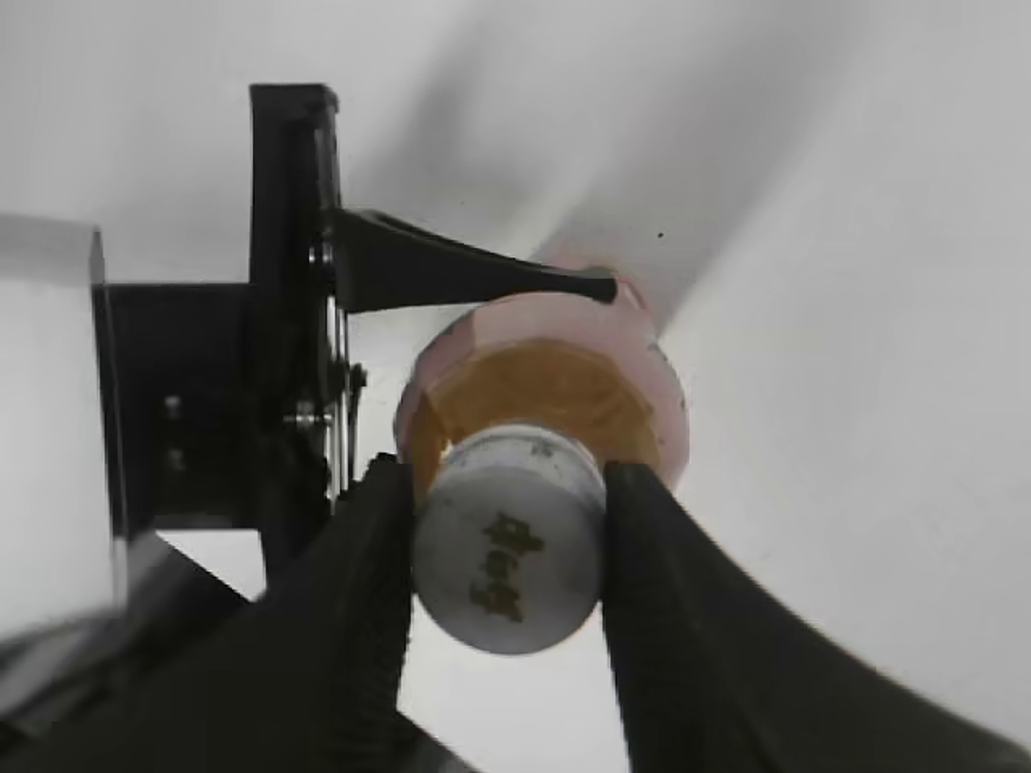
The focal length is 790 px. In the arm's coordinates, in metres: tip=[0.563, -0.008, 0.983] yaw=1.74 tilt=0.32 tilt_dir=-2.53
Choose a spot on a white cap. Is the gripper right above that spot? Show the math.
White cap: at (506, 537)
Going straight down, the gripper lands at: (511, 522)
Error right in the picture ~ 0.002 m
Error up in the picture ~ 0.004 m
Picture right, in the arm's axes = (cos(yaw), sin(yaw)) = (cos(1.74), sin(1.74)) = (-0.168, 0.986)
Picture up, in the arm's axes = (-sin(yaw), cos(yaw)) = (-0.986, -0.168)
Move = error right * picture right + error up * picture up = 0.002 * (-0.168, 0.986) + 0.004 * (-0.986, -0.168) = (-0.004, 0.001) m
Target = tip + move = (0.563, -0.008) + (-0.004, 0.001) = (0.559, -0.007) m
Distance to move = sqrt((-0.004)**2 + 0.001**2) = 0.004 m
Lined up (within 0.02 m)? 0.004 < 0.02, so yes
